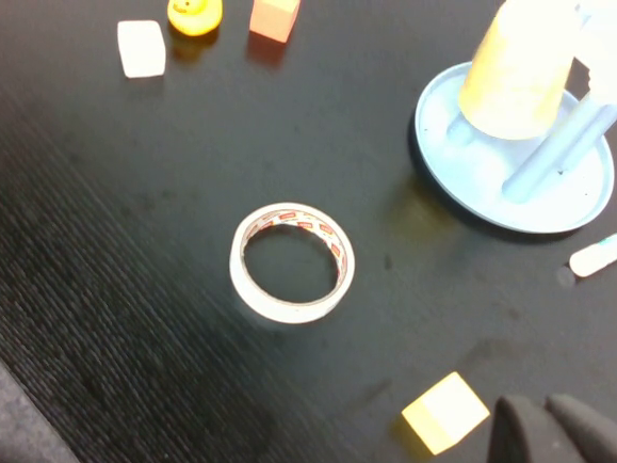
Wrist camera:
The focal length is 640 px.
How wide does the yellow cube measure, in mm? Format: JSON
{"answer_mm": 47}
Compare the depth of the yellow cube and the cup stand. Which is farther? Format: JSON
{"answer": "cup stand"}
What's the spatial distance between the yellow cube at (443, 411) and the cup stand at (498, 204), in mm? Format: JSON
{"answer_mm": 223}
